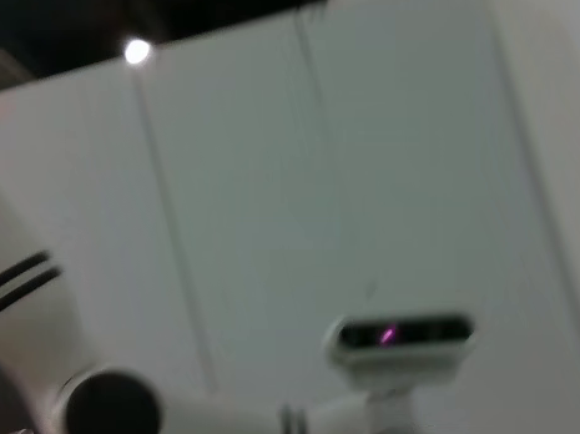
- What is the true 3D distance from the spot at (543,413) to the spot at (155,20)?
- 4276 millimeters
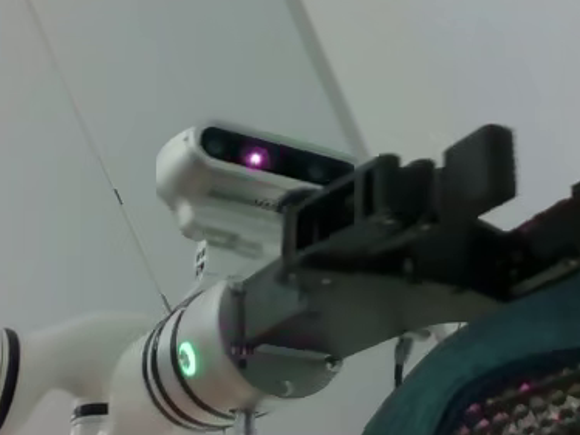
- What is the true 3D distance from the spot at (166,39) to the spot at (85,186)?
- 305 millimeters
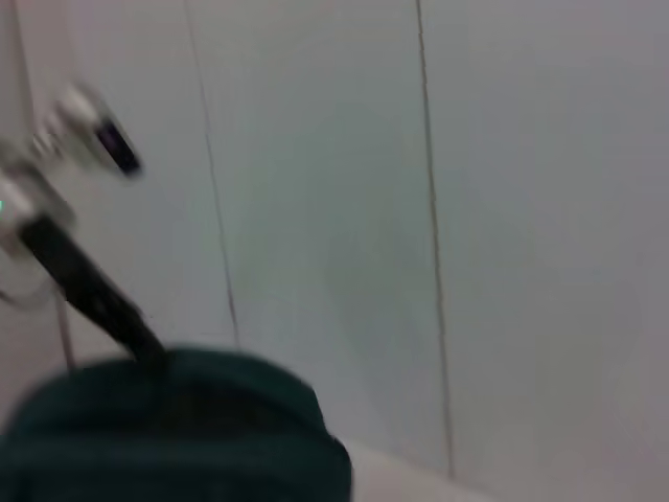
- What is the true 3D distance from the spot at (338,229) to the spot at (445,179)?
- 152 millimeters
